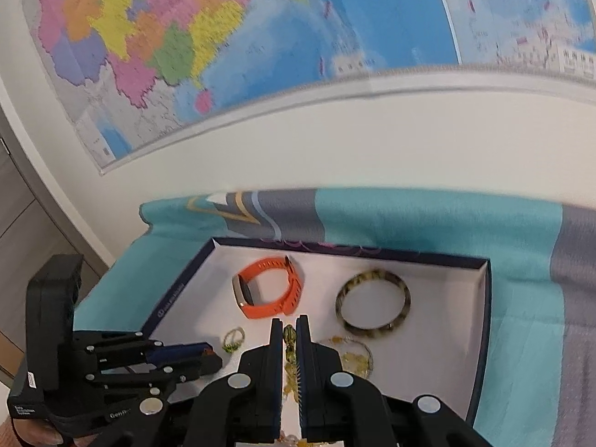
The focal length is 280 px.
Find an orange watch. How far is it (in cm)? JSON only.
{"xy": [285, 305], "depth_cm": 23.8}
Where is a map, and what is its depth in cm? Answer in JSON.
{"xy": [155, 39], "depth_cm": 23.9}
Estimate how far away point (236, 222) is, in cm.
40.0
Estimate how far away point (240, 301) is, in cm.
24.6
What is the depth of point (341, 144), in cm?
25.3
